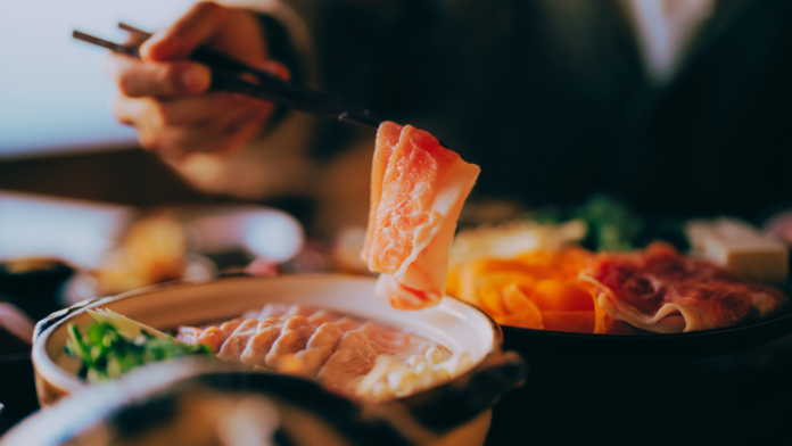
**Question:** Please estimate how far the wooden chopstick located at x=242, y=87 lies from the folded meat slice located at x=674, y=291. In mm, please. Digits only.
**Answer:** 295

